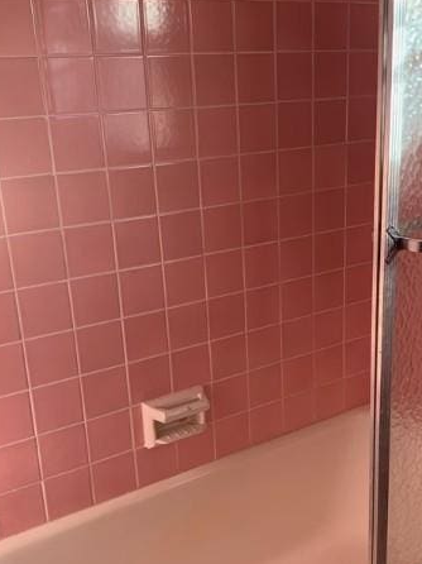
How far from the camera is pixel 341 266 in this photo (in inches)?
80.5

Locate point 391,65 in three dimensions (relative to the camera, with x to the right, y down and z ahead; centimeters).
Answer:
(27, -33, 113)

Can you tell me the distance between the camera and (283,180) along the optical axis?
1885 mm

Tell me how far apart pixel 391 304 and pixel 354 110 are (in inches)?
33.6

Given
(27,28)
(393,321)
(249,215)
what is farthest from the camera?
(249,215)

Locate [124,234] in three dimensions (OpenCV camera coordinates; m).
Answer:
(-0.19, -0.10, 1.69)

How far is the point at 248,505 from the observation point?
198cm

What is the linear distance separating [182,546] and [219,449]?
0.88ft

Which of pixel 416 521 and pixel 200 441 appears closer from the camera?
pixel 416 521

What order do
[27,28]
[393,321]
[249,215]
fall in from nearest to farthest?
[393,321], [27,28], [249,215]

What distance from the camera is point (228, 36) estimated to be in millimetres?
1726

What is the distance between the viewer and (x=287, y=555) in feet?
6.70

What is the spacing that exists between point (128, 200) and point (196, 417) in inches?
22.6

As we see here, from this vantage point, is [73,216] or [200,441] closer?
[73,216]

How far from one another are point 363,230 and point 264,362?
47 centimetres

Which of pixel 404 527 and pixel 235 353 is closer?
pixel 404 527

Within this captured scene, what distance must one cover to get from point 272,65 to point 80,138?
513 millimetres

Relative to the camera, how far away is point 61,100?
1.56 metres

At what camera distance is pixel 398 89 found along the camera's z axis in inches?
45.5

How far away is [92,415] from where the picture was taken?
68.2 inches

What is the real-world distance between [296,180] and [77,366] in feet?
2.37

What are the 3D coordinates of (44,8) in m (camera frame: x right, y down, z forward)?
(-0.32, -0.53, 1.51)

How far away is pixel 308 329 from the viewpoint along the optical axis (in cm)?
203
